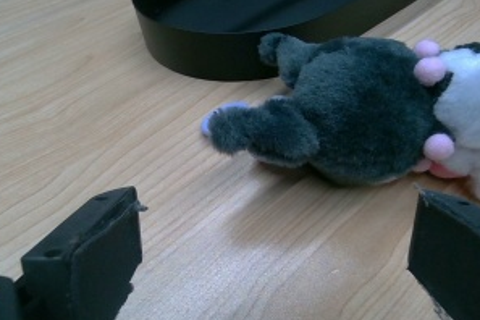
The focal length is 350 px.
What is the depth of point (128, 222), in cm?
9.0
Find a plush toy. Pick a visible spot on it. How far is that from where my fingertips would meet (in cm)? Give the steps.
Where the fingertips would meet: pixel (270, 211), depth ≈ 11.4 cm
Plush toy: pixel (393, 110), depth ≈ 12.7 cm
Ahead = object depth - fingertip depth = 12.7 - 11.4 = 1.3 cm
Right of the fingertips ≈ 4.6 cm
Down from the fingertips ≈ -3.6 cm
Distance = √(ahead² + right² + down²) = √(1.3² + 4.6² + (-3.6)²) = 6.0 cm
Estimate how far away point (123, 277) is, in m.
0.088
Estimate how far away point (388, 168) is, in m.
0.135
